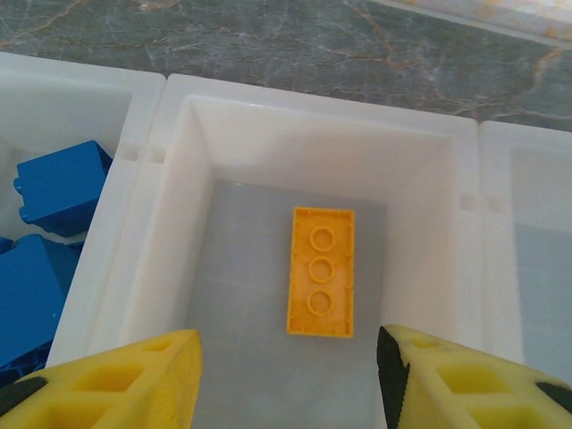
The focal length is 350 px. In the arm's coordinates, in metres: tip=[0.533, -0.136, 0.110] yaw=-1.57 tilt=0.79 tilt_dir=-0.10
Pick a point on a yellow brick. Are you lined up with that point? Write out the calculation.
Yellow brick: at (320, 271)
Spot straight below the gripper: (272, 341)
Offset right in the image ~ 0.022 m
Offset up in the image ~ 0.032 m
Image right, in the arm's axes = (cos(yaw), sin(yaw)) = (cos(-1.57), sin(-1.57)) = (0.001, -1.000)
Image up, in the arm's axes = (-sin(yaw), cos(yaw)) = (1.000, 0.001)
Move = offset right * image right + offset up * image up = 0.022 * (0.001, -1.000) + 0.032 * (1.000, 0.001) = (0.032, -0.022) m
New position = tip + move = (0.533, -0.136) + (0.032, -0.022) = (0.565, -0.158) m
Distance to move = sqrt(0.032**2 + (-0.022)**2) = 0.039 m
Lined up (within 0.02 m)? 0.039 >= 0.02, so no
